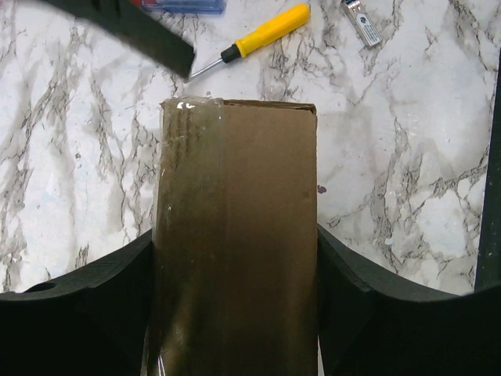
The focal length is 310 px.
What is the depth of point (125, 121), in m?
0.346
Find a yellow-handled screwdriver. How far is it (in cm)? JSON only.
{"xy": [293, 19], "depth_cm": 31.0}
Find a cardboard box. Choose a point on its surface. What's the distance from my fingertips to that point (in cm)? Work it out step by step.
Where the fingertips would meet: at (239, 230), depth ≈ 14.9 cm
Cardboard box: at (233, 313), depth ≈ 10.9 cm
Ahead = object depth - fingertip depth = 10.9 - 14.9 = -4.0 cm
Right of the fingertips ≈ 0.0 cm
Down from the fingertips ≈ 2.4 cm
Total distance = sqrt(ahead^2 + right^2 + down^2) = sqrt((-4.0)^2 + 0.0^2 + 2.4^2) = 4.7 cm
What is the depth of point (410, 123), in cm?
28.7
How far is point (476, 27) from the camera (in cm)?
28.8
